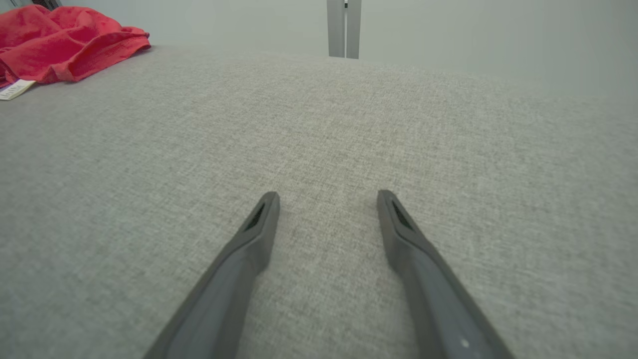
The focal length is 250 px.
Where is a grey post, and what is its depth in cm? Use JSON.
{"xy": [345, 27], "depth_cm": 55.3}
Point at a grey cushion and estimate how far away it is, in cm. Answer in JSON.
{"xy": [319, 125], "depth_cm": 14.6}
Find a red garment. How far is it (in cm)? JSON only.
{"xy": [60, 40], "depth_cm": 26.3}
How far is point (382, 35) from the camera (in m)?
0.536
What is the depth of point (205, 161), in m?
0.128
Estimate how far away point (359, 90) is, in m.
0.179
